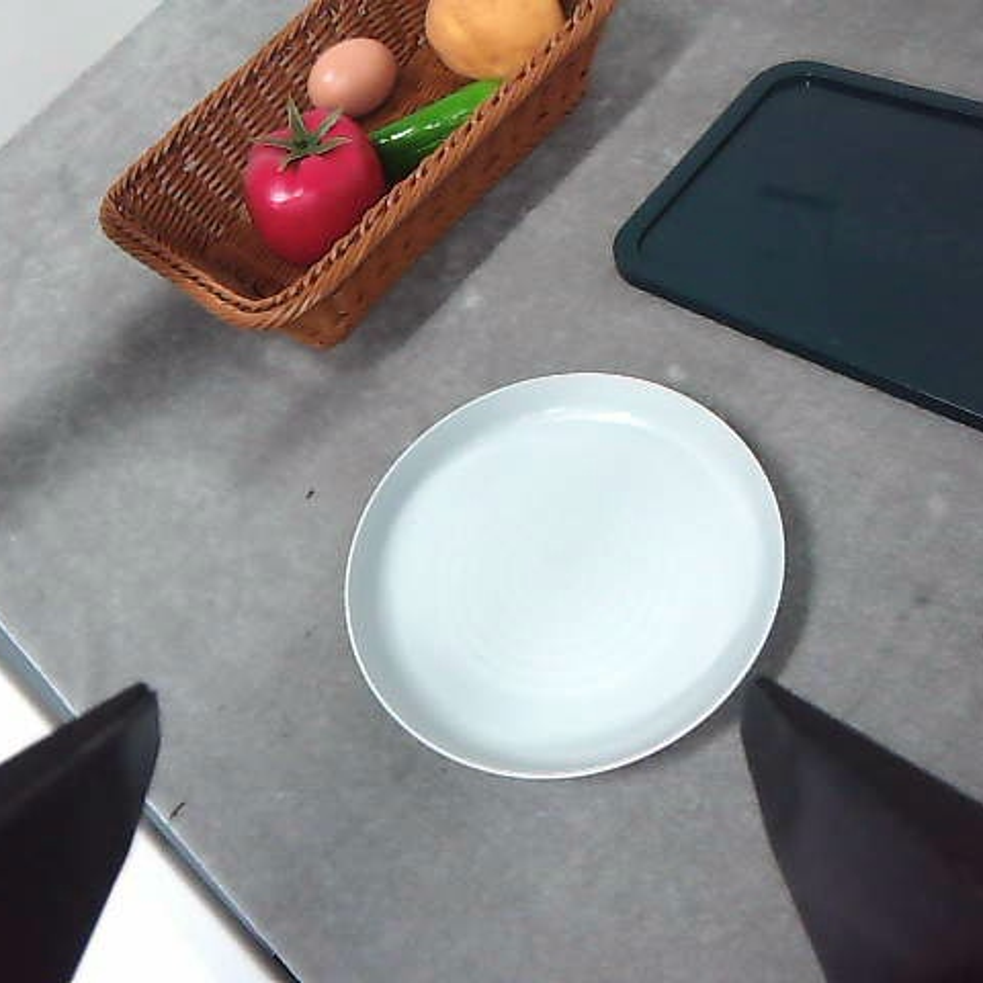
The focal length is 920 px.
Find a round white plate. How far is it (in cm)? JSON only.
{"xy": [566, 572], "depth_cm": 39.6}
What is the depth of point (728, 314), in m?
0.43
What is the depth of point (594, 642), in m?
0.38
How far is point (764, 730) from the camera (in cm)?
11.3
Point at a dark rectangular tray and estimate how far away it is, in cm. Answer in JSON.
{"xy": [885, 246], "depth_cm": 42.6}
